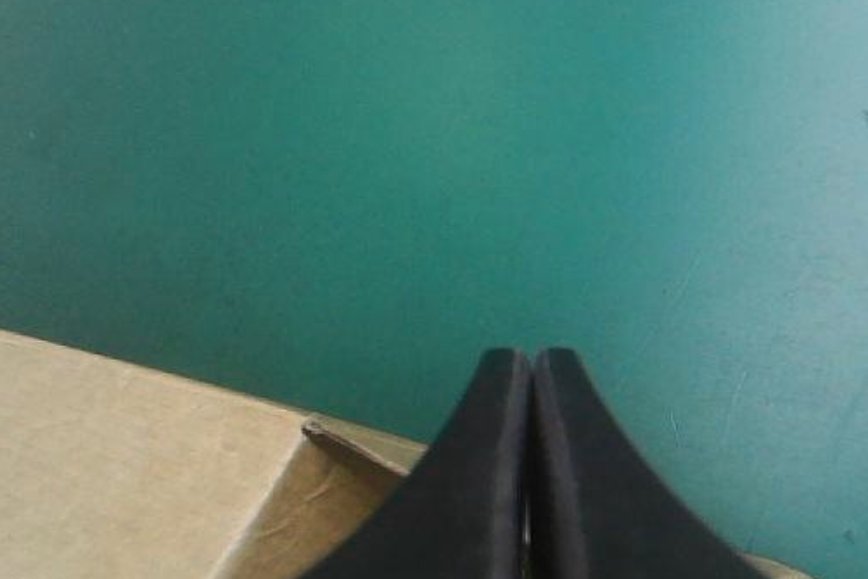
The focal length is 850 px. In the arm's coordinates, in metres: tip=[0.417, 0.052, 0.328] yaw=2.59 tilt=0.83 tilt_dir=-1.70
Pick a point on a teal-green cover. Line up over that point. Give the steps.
Teal-green cover: pixel (355, 101)
Where the gripper would land: (778, 487)
Gap right in the picture ≈ -0.221 m
Gap up in the picture ≈ 0.212 m
Picture right, in the arm's axes = (cos(yaw), sin(yaw)) = (cos(2.59), sin(2.59)) = (-0.852, 0.524)
Picture up, in the arm's axes = (-sin(yaw), cos(yaw)) = (-0.524, -0.852)
Move = gap right · picture right + gap up · picture up = -0.221 · (-0.852, 0.524) + 0.212 · (-0.524, -0.852) = (0.077, -0.296) m
Goal = tip + move = (0.417, 0.052) + (0.077, -0.296) = (0.494, -0.244) m
Length of the move = √(0.077² + (-0.296)²) = 0.306 m
Lined up to begin with (within 0.02 m)? 0.306 ≥ 0.02, so no
